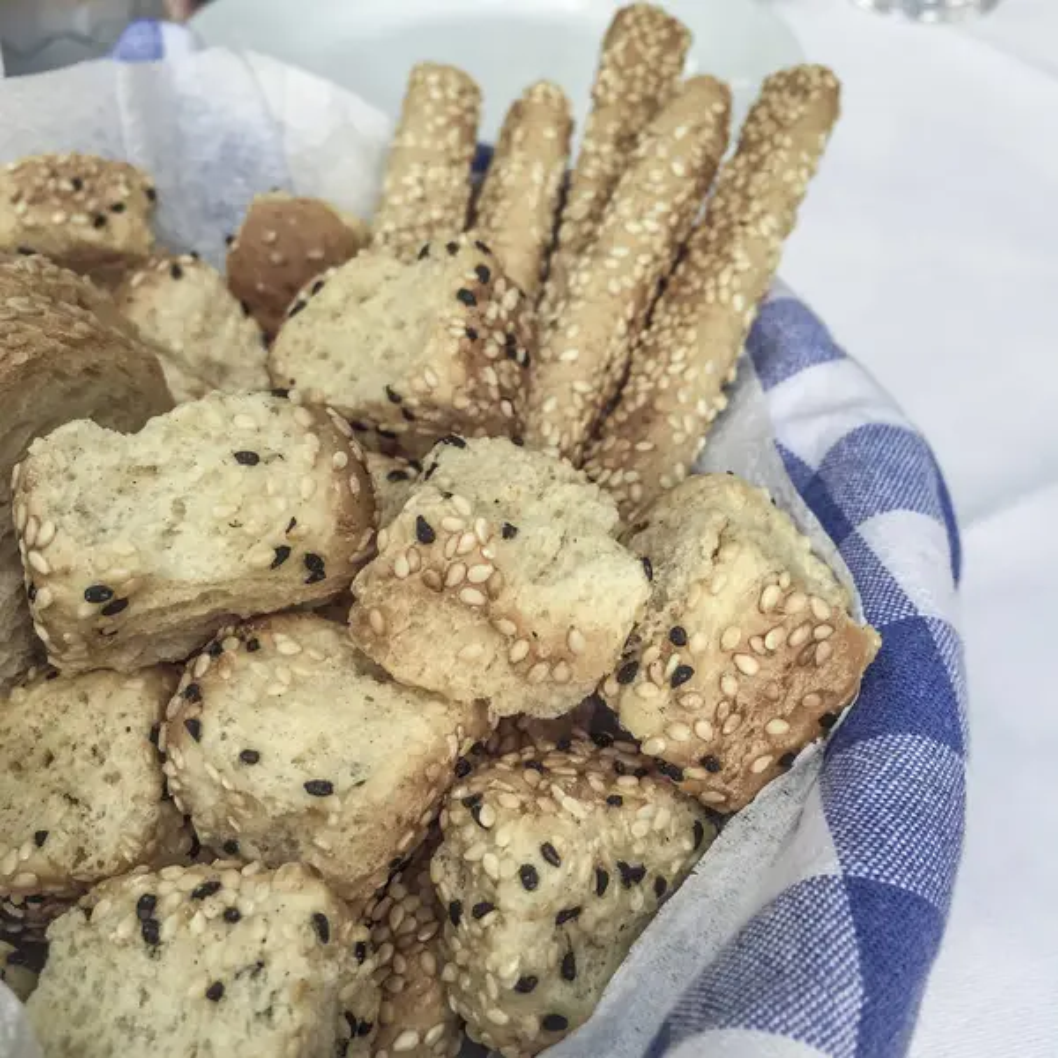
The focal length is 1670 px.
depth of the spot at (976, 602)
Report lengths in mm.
319 mm.
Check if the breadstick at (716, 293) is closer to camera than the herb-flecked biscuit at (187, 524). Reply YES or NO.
NO.
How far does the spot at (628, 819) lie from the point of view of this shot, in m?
0.231 m.
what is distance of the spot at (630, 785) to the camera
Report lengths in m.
0.234 m.
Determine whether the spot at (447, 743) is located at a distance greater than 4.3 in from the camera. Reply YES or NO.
YES.
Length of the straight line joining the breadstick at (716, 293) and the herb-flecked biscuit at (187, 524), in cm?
10.1 cm.
